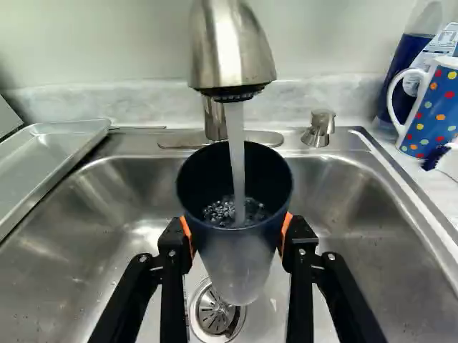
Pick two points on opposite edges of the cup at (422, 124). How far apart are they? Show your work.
True span ≈ 13.9 cm
Edges: (422, 70), (422, 158)
Span in pixels = 158 - 70 = 88 px
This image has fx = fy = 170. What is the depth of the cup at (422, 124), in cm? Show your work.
Distance = focal length × true span / span in pixels = 170 × 13.9 / 88 = 26.9 cm
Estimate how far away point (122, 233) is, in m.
0.41
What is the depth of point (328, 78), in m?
0.35
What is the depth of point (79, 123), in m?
0.39
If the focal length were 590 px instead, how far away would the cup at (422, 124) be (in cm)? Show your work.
Distance = focal length × true span / span in pixels = 590 × 13.9 / 88 = 93.2 cm
